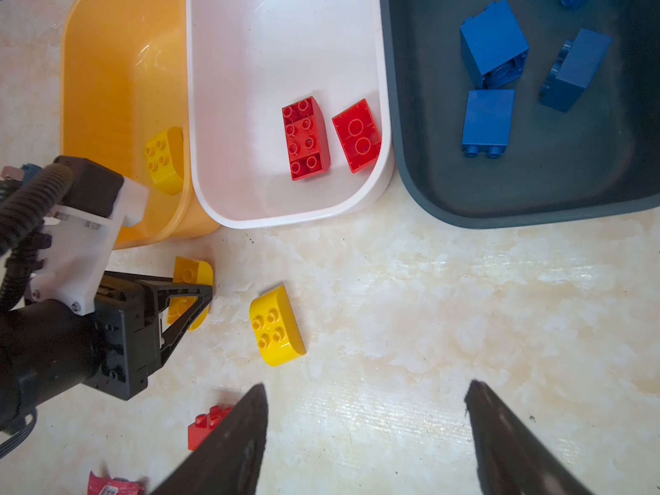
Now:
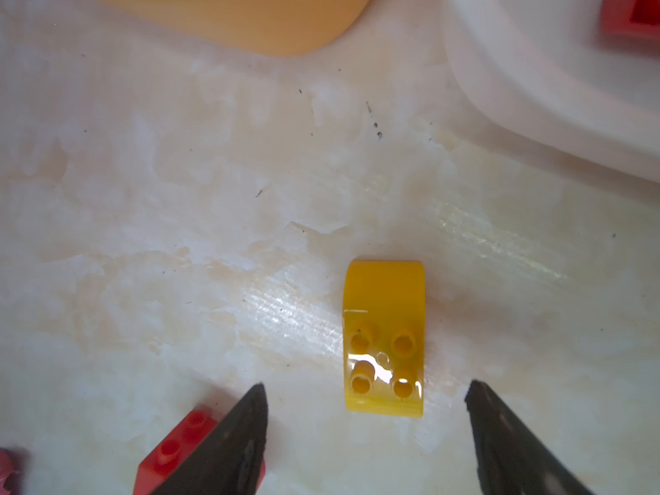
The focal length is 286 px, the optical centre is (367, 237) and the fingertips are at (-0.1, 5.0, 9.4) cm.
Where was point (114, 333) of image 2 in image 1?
[176, 381]
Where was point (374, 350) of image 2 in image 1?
[263, 327]
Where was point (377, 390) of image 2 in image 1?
[269, 344]
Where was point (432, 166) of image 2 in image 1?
[273, 245]
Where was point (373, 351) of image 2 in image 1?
[263, 327]
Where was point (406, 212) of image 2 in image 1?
[271, 267]
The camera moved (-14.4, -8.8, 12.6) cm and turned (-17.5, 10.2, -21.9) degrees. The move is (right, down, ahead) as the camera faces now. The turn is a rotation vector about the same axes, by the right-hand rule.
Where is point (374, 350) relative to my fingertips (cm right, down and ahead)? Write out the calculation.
Match in image 1: (263, 327)
Lens distortion: small
With the camera's turn undone = (263, 327) rotated by (17.5, -10.2, 21.9) degrees = (194, 185)
Parallax in x = 194 − 374 = -180 px
Pixels from centre = 194 − 367 = -173 px
Depth = (focal length × move right − pixels from centre × move ahead) / parallax = (286 × (-14.4) − (-173) × 12.6) / (-180) = (-4118.4 − (-2179.8)) / (-180) = -1938.6 / (-180) = 10.8 cm
Right of the camera ≈ 0.3 cm
Down from the camera ≈ 4.0 cm
Offset = (right, down, depth) − fingertips = (0.3, 4.0, 10.8) − (-0.1, 5.0, 9.4) = (0.4, -1.0, 1.4) cm
If I closed now, would that point be between the fingertips? no
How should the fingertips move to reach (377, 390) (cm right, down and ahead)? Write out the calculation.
Match in image 1: (269, 344)
Lens distortion: small
With the camera's turn undone = (269, 344) rotated by (17.5, -10.2, 21.9) degrees = (196, 204)
Parallax in y = 204 − 390 = -186 px
Pixels from centre = 204 − 237 = -33 px
Depth = (focal length × move down − pixels from centre × move ahead) / parallax = (286 × (-8.8) − (-33) × 12.6) / (-186) = (-2516.8 − (-415.8)) / (-186) = -2101 / (-186) = 11.3 cm
Right of the camera ≈ 0.4 cm
Down from the camera ≈ 5.7 cm
Offset = (right, down, depth) − fingertips = (0.4, 5.7, 11.3) − (-0.1, 5.0, 9.4) = (0.5, 0.7, 1.9) cm
If I closed now, would that point be between the fingertips? maybe
